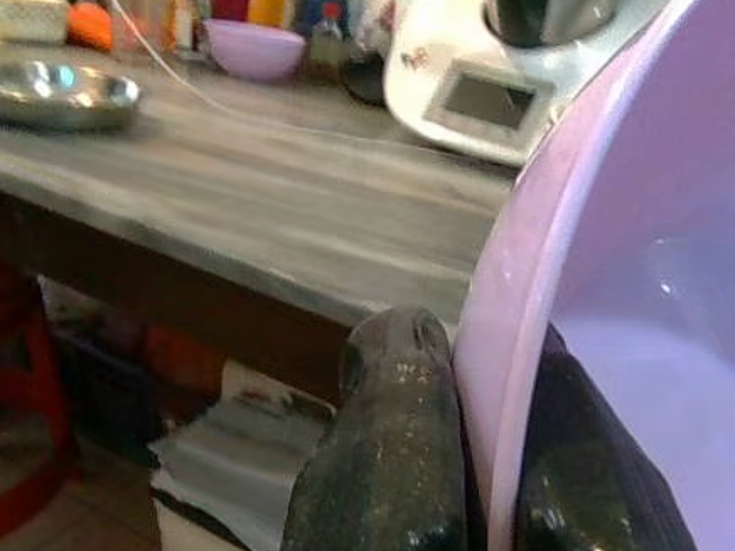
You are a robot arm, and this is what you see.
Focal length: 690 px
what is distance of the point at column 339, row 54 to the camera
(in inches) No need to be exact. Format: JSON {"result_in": 41}
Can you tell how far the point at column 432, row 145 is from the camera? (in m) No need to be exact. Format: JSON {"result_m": 0.80}
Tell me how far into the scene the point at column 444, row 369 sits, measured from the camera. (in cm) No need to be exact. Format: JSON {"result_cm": 8}
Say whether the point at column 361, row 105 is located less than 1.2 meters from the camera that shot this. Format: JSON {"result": true}
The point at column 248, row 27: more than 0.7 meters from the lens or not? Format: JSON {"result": true}
